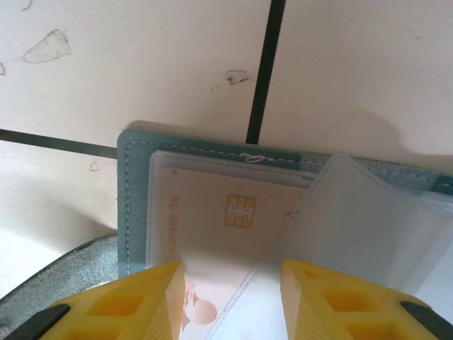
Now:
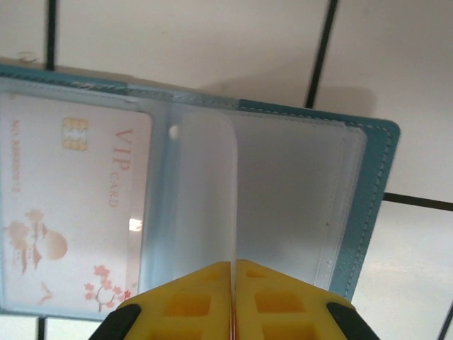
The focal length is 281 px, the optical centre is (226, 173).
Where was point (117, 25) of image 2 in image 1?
[357, 30]
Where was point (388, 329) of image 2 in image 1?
out of view
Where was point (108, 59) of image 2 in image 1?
[337, 75]
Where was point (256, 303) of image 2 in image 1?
on the gripper
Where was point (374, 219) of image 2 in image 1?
out of view
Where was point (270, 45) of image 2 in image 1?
out of view
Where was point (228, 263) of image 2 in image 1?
on the gripper
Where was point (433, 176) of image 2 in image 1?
out of view
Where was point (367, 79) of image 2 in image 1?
out of view
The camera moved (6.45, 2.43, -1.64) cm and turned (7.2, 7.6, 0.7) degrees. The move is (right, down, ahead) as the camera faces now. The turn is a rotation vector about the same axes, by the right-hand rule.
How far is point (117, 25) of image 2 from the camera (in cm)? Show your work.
Same point in image 1: (357, 30)
Lens distortion: small
Corrected for the turn = (357, 30) rotated by (-7.2, -7.6, -0.7) degrees = (307, 76)
Parallax in x = 307 - 117 = 190 px
Pixels from centre = 307 - 226 = 81 px
Depth = (focal length * move right - pixels from centre * move ahead) / parallax = (281 * 6.45 - 81 * (-1.64)) / 190 = (1812.45 - (-132.84)) / 190 = 1945.29 / 190 = 10.2 cm
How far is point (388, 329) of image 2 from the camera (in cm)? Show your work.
Same point in image 1: out of view, so can't triangulate
Estimated depth ~ 14.3 cm
